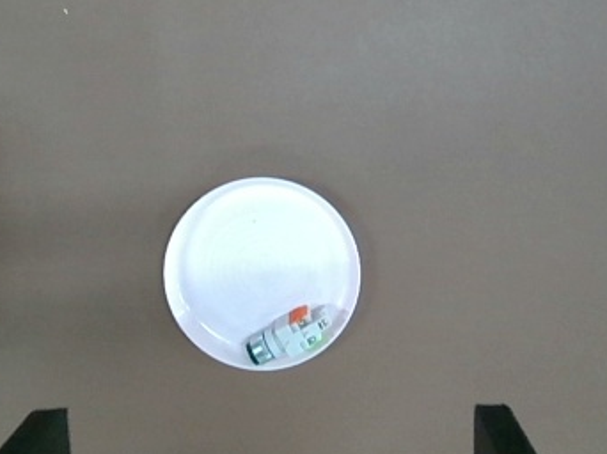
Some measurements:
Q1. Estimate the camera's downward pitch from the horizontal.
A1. 80 degrees

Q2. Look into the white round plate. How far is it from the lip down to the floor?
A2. 1.1 centimeters

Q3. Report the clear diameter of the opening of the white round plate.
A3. 17.0 centimeters

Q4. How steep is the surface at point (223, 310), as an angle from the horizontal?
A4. 2 degrees

